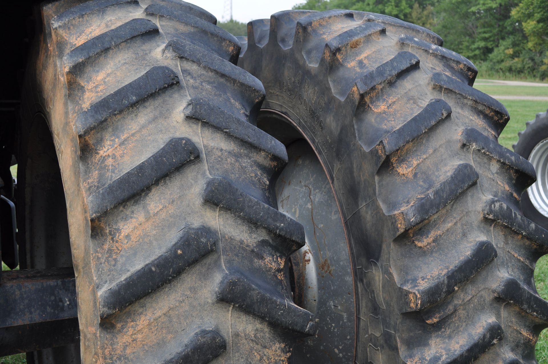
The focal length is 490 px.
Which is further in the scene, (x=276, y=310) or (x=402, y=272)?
(x=402, y=272)

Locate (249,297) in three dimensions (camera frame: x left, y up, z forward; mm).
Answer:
(52, -239, 1015)

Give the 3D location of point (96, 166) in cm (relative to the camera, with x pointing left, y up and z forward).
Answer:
(39, 3, 108)

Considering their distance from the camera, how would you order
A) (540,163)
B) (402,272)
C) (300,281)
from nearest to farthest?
(402,272)
(300,281)
(540,163)

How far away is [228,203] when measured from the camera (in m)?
1.05

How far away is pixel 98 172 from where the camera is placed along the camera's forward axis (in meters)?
1.07

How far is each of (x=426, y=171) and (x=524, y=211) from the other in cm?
449

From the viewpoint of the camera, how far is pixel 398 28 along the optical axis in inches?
72.2

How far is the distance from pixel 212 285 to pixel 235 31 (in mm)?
74206

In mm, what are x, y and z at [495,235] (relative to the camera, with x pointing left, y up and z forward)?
(-621, -149, 1373)

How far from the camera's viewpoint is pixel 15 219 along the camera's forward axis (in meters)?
2.52

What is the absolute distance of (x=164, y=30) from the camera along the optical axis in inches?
52.3

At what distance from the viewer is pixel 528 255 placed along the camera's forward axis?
143 centimetres

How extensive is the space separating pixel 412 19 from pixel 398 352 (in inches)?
2098

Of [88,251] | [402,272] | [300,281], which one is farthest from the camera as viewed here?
[300,281]

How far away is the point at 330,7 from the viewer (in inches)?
2164

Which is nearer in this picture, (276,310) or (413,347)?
(276,310)

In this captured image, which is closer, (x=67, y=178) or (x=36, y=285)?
(x=67, y=178)

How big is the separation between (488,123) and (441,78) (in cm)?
21

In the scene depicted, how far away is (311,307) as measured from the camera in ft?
6.33

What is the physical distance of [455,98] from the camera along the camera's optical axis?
4.99ft

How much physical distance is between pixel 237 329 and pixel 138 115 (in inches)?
20.5

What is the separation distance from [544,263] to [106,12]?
13.5 ft
